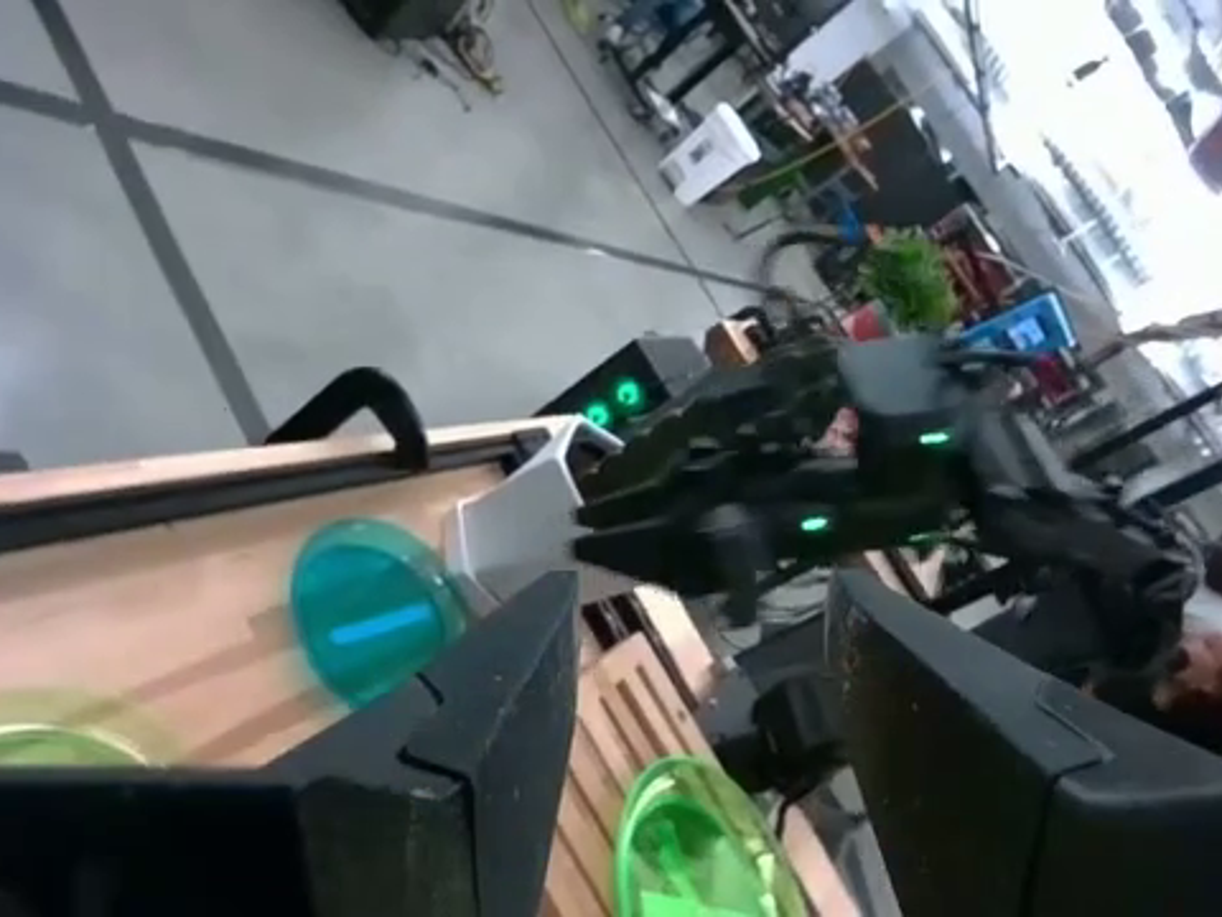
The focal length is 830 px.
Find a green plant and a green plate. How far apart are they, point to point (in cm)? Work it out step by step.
Green plant: pixel (902, 266), depth ≈ 181.8 cm
Green plate: pixel (698, 864), depth ≈ 43.5 cm
Gap across the image ≈ 85.3 cm
Depth gap = 181.8 - 43.5 = 138.3 cm
Total distance = sqrt(gap across the image^2 + depth gap^2) = sqrt(85.3^2 + 138.3^2) = 162.5 cm
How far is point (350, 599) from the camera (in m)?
0.568
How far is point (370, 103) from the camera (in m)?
3.039
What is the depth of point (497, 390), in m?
2.674
